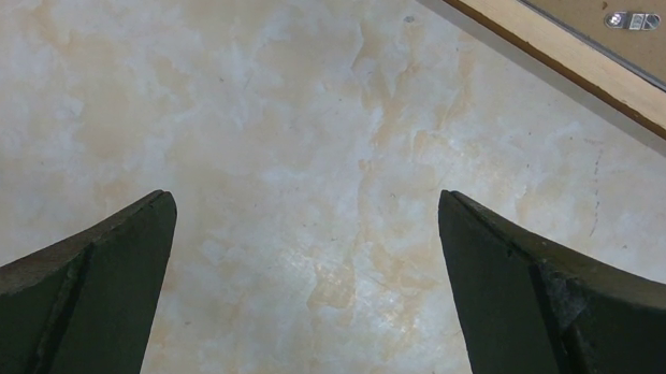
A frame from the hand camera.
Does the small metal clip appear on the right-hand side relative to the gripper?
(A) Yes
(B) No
(A) Yes
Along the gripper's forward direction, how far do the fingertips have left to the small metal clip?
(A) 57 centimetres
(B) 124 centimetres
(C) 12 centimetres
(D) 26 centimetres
(C) 12 centimetres
